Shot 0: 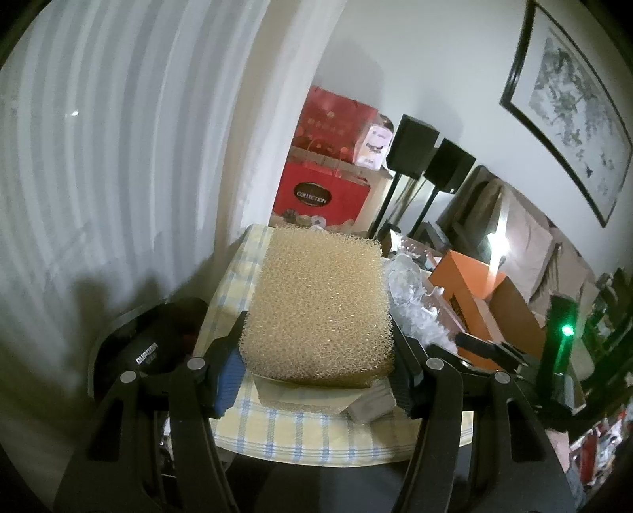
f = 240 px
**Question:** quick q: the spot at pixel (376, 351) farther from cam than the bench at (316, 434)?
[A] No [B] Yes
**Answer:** A

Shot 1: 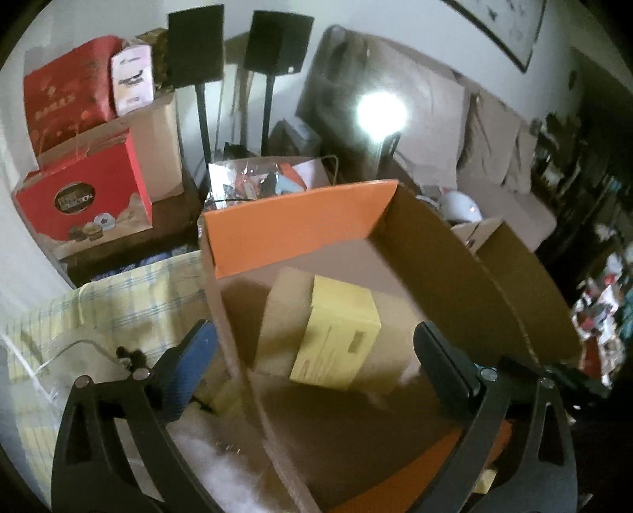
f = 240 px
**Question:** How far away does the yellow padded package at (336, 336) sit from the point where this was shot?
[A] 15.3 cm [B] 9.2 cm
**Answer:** A

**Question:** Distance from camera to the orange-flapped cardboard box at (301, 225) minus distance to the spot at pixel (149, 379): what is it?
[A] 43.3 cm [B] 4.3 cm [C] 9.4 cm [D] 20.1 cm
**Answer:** D

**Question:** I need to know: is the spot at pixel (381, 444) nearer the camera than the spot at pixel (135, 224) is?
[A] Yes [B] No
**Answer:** A

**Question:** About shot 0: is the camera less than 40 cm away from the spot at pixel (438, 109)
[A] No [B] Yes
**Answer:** A

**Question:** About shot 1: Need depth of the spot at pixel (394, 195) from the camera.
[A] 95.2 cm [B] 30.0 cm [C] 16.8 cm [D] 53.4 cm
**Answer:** B

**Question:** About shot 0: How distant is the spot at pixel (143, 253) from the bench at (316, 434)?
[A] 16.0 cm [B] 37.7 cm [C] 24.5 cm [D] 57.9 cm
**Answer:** B

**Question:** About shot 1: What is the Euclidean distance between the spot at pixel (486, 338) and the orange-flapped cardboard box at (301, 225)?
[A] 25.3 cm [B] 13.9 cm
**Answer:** A

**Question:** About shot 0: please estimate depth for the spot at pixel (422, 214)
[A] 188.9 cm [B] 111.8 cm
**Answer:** B

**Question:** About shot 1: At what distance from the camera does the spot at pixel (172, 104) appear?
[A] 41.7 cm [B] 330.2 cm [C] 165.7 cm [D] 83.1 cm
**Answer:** A

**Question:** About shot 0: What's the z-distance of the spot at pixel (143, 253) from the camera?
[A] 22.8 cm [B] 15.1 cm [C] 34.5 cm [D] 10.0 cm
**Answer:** C

